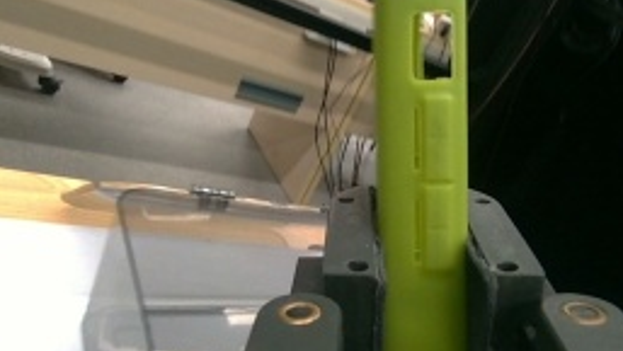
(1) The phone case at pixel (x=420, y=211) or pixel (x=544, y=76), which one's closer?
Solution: The phone case at pixel (x=420, y=211)
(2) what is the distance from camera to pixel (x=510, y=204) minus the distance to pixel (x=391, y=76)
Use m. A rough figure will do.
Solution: 1.5 metres
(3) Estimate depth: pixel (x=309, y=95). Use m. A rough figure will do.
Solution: 1.7 metres
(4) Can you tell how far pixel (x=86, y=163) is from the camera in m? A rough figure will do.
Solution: 1.6 metres
